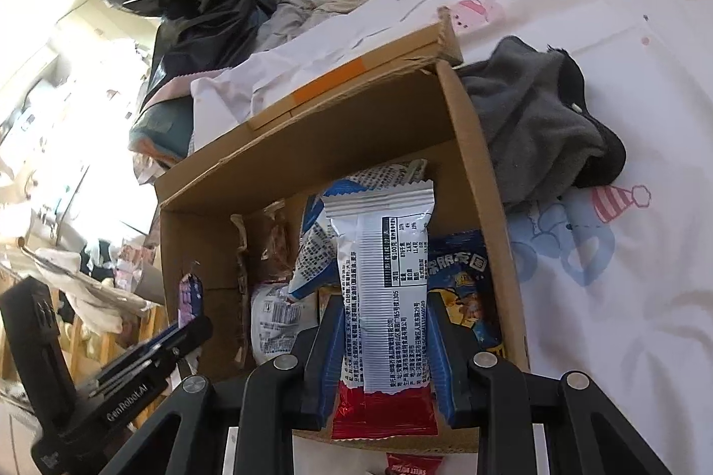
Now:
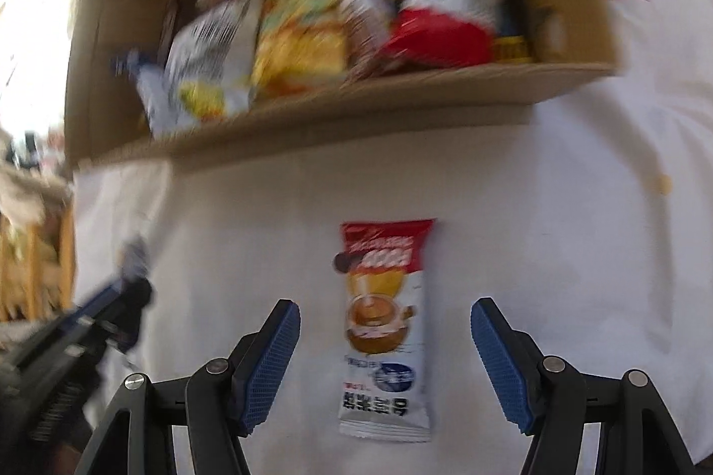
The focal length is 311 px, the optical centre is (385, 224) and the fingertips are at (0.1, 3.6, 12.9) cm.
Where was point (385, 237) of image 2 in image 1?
[411, 468]
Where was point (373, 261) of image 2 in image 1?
out of view
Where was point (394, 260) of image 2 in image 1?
out of view
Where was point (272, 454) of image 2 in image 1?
out of view
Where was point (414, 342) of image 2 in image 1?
out of view
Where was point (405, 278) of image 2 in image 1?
out of view
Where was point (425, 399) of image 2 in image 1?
out of view
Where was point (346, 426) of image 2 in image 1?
out of view
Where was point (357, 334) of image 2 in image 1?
out of view
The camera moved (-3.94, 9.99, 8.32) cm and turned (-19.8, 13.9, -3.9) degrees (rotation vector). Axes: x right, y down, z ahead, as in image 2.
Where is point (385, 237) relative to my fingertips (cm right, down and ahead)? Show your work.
Same point in image 1: (411, 468)
Lens distortion: too large to triangulate
Depth ≈ 13.6 cm
Right of the camera = (x − centre x) × depth / focal length = (385 − 385) × 13.6 / 311 = 0.0 cm
Down from the camera = (y − centre y) × depth / focal length = (237 − 224) × 13.6 / 311 = 0.6 cm
From the fingertips = (right, down, depth) − fingertips = (0.0, 0.6, 13.6) − (0.1, 3.6, 12.9) = (-0.1, -3.0, 0.7) cm
Is that point where the fingertips would close? no
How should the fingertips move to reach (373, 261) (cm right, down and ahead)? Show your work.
Same point in image 1: out of view, so can't triangulate
Depth ≈ 13.4 cm
Right of the camera = (x − centre x) × depth / focal length = (373 − 385) × 13.4 / 311 = -0.5 cm
Down from the camera = (y − centre y) × depth / focal length = (261 − 224) × 13.4 / 311 = 1.6 cm
From the fingertips = (right, down, depth) − fingertips = (-0.5, 1.6, 13.4) − (0.1, 3.6, 12.9) = (-0.6, -2.0, 0.5) cm
Is that point where the fingertips would close? no
